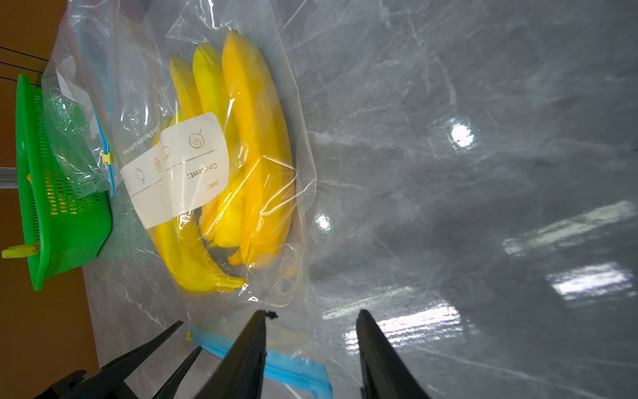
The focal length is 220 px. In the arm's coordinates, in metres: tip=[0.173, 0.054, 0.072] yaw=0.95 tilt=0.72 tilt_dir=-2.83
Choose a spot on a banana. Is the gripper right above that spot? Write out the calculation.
Banana: pixel (269, 185)
Spot straight below the gripper: (370, 271)
Error right in the picture ≈ -0.063 m
Error up in the picture ≈ 0.053 m
Picture right, in the arm's axes = (cos(yaw), sin(yaw)) = (cos(0.95), sin(0.95)) = (0.582, 0.813)
Picture up, in the arm's axes = (-sin(yaw), cos(yaw)) = (-0.813, 0.582)
Move = error right * picture right + error up * picture up = -0.063 * (0.582, 0.813) + 0.053 * (-0.813, 0.582) = (-0.080, -0.020) m
New position = tip + move = (0.173, 0.054) + (-0.080, -0.020) = (0.093, 0.034) m
Length of the move = sqrt((-0.080)^2 + (-0.020)^2) = 0.082 m
Lined up (within 0.02 m)? 0.082 >= 0.02, so no
